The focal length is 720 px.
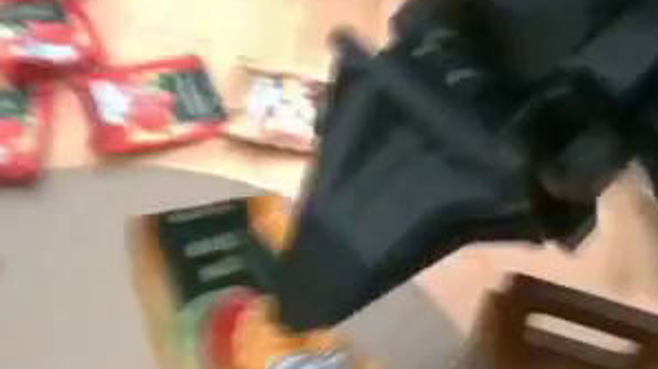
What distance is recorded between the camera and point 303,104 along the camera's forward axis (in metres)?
0.40

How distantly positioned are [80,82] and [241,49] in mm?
93

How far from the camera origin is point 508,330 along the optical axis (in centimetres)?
27.6

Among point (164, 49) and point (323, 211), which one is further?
point (164, 49)

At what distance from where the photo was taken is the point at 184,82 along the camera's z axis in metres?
0.41

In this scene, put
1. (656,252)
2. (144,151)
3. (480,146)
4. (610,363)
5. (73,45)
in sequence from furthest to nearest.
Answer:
(73,45)
(144,151)
(656,252)
(610,363)
(480,146)

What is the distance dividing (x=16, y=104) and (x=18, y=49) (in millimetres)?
36

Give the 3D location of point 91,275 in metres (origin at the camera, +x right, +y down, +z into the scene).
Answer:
(-0.110, 0.042, 0.333)

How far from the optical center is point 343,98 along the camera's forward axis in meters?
0.18

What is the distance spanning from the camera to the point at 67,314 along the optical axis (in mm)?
320

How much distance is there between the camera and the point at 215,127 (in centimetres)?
39.0

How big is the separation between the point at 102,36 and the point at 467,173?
1.094 feet

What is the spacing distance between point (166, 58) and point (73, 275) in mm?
147

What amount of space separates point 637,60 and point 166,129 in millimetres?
277

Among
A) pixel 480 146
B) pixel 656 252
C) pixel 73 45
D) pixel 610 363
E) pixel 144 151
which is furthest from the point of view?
pixel 73 45

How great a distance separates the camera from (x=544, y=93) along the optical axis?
15.9cm

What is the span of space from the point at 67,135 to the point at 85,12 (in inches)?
4.07

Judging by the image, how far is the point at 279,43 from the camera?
1.439ft

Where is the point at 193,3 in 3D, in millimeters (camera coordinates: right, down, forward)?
(-84, -111, 462)

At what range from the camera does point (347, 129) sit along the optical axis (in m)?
0.18

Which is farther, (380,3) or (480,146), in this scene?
(380,3)

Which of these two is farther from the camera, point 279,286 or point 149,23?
point 149,23

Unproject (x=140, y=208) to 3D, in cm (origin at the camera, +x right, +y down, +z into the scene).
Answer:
(-9.3, 1.3, 35.8)
